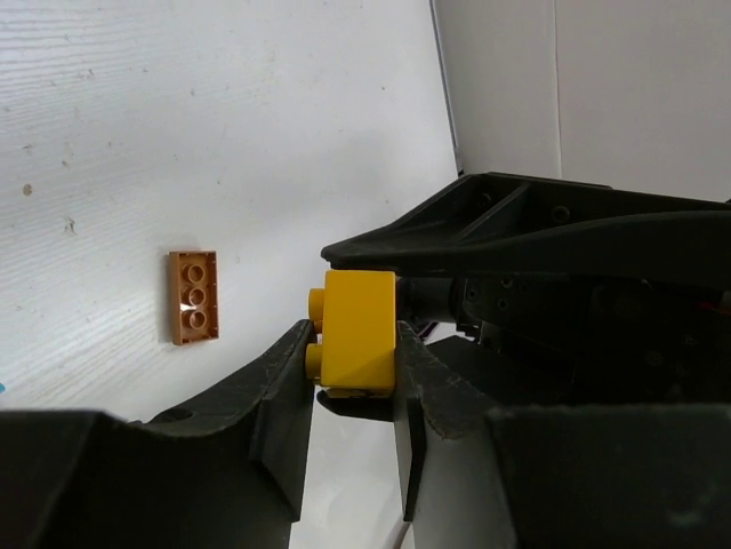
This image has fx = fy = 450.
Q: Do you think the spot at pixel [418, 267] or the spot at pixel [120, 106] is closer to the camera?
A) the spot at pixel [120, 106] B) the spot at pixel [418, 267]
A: B
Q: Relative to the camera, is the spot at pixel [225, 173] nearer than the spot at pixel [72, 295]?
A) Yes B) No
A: B
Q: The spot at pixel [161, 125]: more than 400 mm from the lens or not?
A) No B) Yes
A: A
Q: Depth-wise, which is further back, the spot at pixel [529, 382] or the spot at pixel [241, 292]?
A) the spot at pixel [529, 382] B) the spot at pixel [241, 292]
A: B
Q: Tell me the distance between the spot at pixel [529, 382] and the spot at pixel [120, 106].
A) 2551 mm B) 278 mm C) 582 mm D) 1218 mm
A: B
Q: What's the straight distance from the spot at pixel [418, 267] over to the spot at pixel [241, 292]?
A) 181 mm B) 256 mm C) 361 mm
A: B
